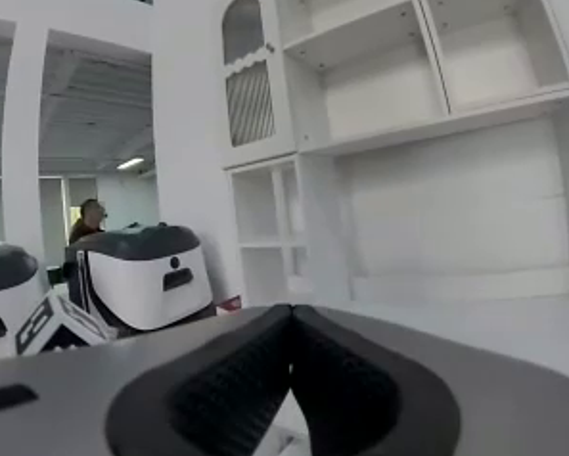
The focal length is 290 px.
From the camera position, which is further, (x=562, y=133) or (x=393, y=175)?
(x=393, y=175)

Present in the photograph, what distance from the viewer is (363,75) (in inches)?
33.66

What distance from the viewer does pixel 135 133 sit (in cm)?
424.1

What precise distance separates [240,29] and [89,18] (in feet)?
5.060

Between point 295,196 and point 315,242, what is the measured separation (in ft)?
1.262

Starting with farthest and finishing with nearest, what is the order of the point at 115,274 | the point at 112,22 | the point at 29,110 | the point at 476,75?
the point at 112,22 > the point at 29,110 > the point at 115,274 > the point at 476,75

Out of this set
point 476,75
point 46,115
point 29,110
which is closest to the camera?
point 476,75

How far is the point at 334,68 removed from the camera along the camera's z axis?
0.904m

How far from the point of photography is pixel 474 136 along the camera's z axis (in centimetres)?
73.1

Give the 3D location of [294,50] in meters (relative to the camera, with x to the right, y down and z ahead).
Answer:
(0.026, -0.526, 0.755)

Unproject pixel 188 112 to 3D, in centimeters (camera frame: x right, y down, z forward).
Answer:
(-56.7, -66.0, 154.4)

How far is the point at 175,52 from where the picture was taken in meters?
1.572

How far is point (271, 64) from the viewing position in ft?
2.492

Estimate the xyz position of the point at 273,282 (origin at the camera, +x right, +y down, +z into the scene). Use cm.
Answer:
(-4.3, 20.3, 108.1)

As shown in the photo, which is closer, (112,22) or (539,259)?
(539,259)

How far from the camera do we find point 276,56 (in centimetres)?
74.3

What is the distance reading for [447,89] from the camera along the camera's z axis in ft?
1.756

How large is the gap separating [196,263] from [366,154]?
93.7 centimetres

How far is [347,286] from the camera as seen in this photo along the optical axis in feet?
3.212

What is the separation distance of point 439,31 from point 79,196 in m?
7.233

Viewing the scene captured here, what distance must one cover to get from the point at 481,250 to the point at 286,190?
75.0cm

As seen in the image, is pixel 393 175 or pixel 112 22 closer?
pixel 393 175

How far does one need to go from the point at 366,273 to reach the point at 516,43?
0.892 meters
